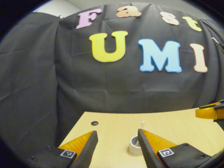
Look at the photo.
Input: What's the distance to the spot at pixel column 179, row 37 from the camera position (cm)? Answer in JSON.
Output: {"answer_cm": 54.6}
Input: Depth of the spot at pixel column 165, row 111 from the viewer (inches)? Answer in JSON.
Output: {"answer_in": 27.6}
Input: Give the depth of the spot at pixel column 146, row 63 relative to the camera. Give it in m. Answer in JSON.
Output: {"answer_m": 0.677}
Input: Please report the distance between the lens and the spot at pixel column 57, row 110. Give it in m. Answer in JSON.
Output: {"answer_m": 0.854}
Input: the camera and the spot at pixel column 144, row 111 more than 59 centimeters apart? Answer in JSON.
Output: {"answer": true}
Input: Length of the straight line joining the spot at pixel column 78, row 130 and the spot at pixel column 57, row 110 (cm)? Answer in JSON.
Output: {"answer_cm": 52.8}
